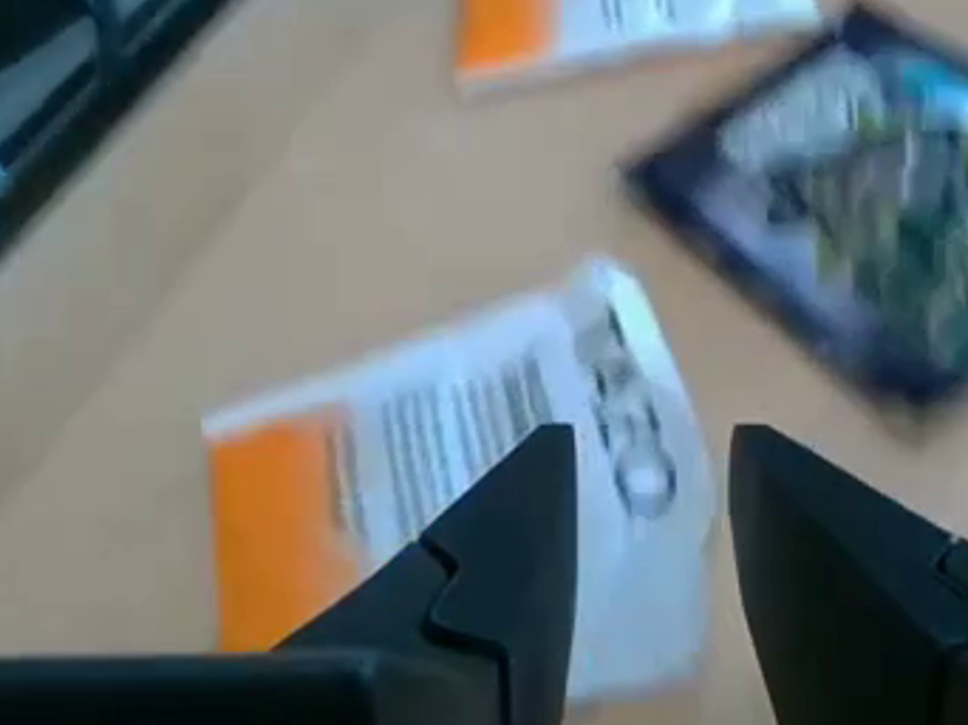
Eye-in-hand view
Q1. How far does the hand have to reach forward to get level with the dark sachet? (Unit: mm)
A1. The remaining forward travel before the fingers are even with the dark sachet is 51 mm.

Q2. Gripper needs to face the dark sachet. What's the shift across and up/down? (Unit: mm)
A2. Aligning the claw with the dark sachet in the gripper's own frame takes 41 mm to the right and 21 mm up.

